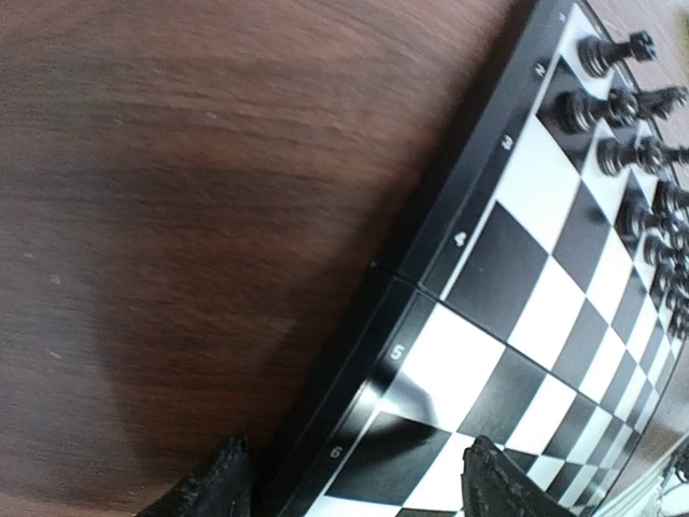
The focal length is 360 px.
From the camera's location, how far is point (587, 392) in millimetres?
139

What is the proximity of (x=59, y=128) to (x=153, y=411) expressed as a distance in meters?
0.07

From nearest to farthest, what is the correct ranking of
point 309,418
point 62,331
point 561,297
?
1. point 62,331
2. point 309,418
3. point 561,297

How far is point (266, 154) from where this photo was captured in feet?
0.27

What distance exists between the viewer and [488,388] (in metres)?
0.11

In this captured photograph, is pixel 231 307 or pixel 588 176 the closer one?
pixel 231 307

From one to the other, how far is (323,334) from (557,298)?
83 mm

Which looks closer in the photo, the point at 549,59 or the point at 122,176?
the point at 122,176

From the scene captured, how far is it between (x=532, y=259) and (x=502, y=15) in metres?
0.09

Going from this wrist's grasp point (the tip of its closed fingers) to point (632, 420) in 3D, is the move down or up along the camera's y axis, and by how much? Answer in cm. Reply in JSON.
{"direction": "down", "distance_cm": 4.7}

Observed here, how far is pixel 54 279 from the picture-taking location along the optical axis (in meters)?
0.07

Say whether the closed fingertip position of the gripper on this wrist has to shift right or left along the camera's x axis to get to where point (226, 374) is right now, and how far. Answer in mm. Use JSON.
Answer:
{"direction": "left", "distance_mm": 34}

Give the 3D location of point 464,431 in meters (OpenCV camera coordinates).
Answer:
(0.037, 0.054, 0.108)

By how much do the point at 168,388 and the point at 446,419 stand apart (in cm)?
8.1

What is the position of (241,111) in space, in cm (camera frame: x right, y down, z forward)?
(-2.7, -3.8, 7.8)

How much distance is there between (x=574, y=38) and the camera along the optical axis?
3.93 inches

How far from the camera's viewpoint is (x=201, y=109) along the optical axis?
0.243ft

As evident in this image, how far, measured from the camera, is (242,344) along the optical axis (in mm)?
89

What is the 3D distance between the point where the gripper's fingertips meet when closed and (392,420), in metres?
0.01

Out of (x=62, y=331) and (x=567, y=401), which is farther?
(x=567, y=401)

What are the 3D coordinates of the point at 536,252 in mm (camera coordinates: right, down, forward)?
(59, -5, 106)

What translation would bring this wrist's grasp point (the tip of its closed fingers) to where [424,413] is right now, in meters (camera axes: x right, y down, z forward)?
(0.019, -0.011, 0.006)

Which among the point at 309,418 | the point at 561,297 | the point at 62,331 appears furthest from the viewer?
the point at 561,297

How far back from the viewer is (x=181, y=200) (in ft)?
0.25

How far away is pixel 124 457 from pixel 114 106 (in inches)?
3.66

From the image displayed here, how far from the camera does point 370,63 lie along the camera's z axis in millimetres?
88
